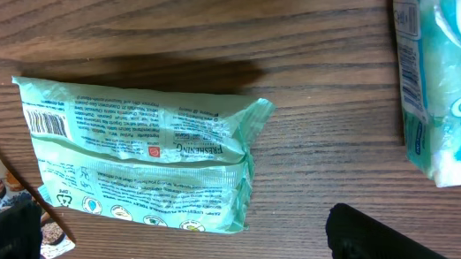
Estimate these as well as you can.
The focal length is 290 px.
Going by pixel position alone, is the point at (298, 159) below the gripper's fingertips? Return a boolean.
false
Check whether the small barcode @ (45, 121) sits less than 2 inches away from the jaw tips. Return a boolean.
false
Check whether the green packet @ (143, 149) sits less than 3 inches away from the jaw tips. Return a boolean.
true
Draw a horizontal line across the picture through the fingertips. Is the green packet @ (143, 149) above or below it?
above
